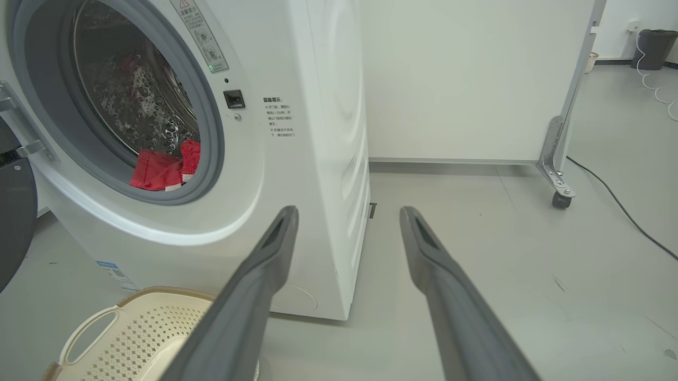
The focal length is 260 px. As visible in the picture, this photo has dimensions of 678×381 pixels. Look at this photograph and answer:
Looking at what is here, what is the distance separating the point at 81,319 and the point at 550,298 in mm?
1127

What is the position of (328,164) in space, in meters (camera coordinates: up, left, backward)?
(0.061, 0.010, -0.365)

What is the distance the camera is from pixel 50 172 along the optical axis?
45.4 cm

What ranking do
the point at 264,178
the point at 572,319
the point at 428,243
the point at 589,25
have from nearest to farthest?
the point at 428,243 → the point at 264,178 → the point at 572,319 → the point at 589,25

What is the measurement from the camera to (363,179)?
2.372 ft

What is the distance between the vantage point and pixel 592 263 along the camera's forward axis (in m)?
0.602

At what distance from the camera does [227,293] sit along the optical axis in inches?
2.73

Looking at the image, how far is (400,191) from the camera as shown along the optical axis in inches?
37.26

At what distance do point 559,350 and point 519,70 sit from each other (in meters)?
0.723

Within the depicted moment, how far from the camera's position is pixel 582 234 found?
26.71 inches

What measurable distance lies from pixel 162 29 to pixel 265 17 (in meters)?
0.135

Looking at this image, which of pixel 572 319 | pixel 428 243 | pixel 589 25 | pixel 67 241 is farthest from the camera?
pixel 67 241

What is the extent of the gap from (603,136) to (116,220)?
1775 mm

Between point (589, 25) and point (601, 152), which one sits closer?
point (589, 25)

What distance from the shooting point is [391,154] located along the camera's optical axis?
95.7 cm

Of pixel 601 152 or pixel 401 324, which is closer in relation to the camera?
pixel 401 324

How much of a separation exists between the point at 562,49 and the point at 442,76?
0.317 meters

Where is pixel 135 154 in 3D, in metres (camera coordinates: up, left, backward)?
(0.108, 0.399, -0.516)

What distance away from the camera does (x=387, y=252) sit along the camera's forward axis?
0.717 metres

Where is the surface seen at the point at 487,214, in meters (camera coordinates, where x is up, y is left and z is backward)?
(-0.019, -0.469, -0.792)

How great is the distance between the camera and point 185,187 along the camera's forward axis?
41.2cm

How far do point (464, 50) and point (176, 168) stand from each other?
2.630 feet
